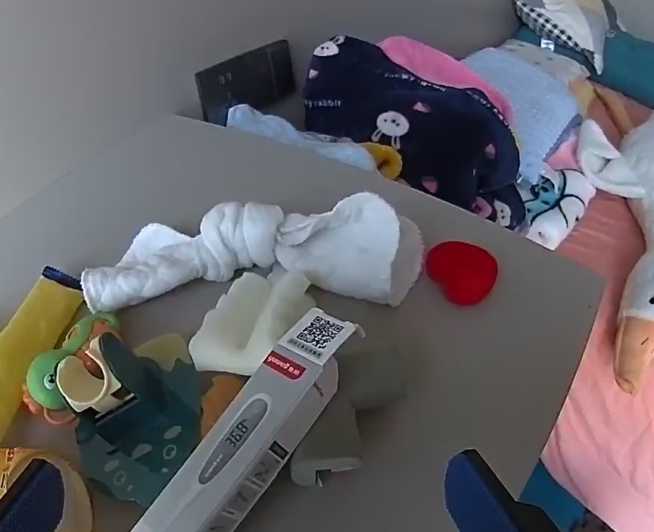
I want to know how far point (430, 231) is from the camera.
Point (430, 231) sits about 342 mm away.
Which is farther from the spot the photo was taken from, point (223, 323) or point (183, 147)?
That's point (183, 147).
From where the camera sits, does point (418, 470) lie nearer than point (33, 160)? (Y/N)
Y
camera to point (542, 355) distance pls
The depth is 260 mm.
